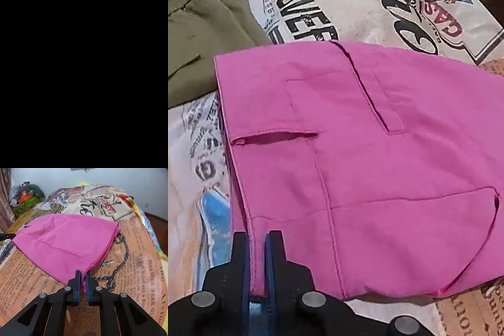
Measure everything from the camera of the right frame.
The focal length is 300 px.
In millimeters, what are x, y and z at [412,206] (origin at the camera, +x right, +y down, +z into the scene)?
(39, 19, 146)

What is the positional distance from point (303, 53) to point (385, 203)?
0.131 metres

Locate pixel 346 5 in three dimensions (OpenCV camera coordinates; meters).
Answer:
(0.020, -0.175, 0.294)

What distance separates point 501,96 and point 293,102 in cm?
24.5

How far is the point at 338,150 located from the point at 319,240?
53 mm

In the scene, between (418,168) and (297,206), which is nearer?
(297,206)

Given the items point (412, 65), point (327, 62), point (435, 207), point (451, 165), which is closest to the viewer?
point (435, 207)

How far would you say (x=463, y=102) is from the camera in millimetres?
242

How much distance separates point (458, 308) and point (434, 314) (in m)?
0.015

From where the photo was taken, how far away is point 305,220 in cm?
13.0

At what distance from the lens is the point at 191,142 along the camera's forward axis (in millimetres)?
208

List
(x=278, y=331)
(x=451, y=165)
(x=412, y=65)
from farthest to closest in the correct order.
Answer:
1. (x=412, y=65)
2. (x=451, y=165)
3. (x=278, y=331)

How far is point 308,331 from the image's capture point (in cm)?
7.2

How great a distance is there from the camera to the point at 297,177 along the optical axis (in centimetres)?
14.5

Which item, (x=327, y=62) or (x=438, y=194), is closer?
(x=438, y=194)

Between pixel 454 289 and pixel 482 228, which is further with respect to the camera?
pixel 482 228

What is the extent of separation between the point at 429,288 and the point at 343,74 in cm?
14.5

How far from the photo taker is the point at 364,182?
0.149 metres

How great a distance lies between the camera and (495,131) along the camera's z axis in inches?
9.22

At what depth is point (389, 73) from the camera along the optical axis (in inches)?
8.53

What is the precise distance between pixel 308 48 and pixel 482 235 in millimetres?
176

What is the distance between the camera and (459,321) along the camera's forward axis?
0.127 metres

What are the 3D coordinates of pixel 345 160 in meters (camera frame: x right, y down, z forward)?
(0.005, -0.004, 0.156)
